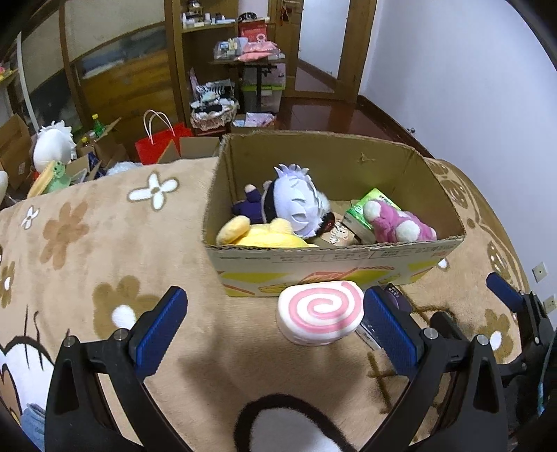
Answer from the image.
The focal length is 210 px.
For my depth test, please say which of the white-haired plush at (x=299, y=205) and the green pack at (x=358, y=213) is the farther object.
I think the green pack.
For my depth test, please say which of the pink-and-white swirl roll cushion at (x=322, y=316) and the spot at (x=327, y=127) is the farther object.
I think the spot at (x=327, y=127).
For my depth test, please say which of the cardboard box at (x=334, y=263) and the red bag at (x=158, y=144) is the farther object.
I think the red bag.
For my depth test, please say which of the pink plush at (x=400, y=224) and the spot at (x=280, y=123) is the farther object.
I think the spot at (x=280, y=123).
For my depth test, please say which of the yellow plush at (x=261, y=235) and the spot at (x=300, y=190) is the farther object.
I think the spot at (x=300, y=190).
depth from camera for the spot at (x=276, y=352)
Somewhere near 18.7 centimetres.
